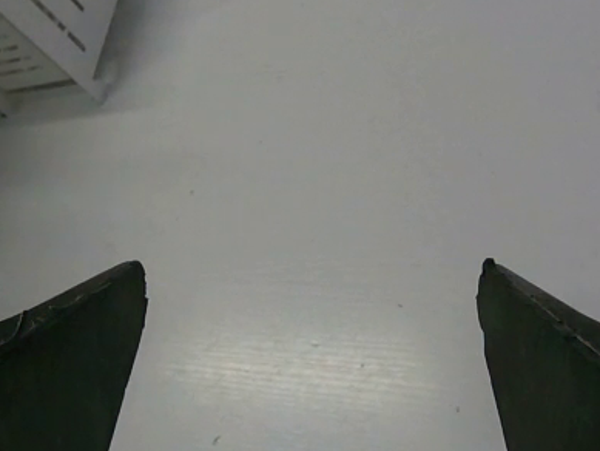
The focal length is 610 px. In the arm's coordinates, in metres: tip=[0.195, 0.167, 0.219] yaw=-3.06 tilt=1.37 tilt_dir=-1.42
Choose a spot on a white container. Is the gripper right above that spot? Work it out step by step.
White container: pixel (11, 8)
Spot straight below the gripper: (457, 412)
Error right in the picture ≈ -0.282 m
Error up in the picture ≈ 0.282 m
Picture right, in the arm's axes = (cos(yaw), sin(yaw)) = (cos(-3.06), sin(-3.06)) = (-0.997, -0.082)
Picture up, in the arm's axes = (-sin(yaw), cos(yaw)) = (0.082, -0.997)
Move = error right * picture right + error up * picture up = -0.282 * (-0.997, -0.082) + 0.282 * (0.082, -0.997) = (0.304, -0.258) m
New position = tip + move = (0.195, 0.167) + (0.304, -0.258) = (0.499, -0.091) m
Distance to move = sqrt(0.304^2 + (-0.258)^2) = 0.399 m
Lined up (within 0.02 m)? 0.399 >= 0.02, so no
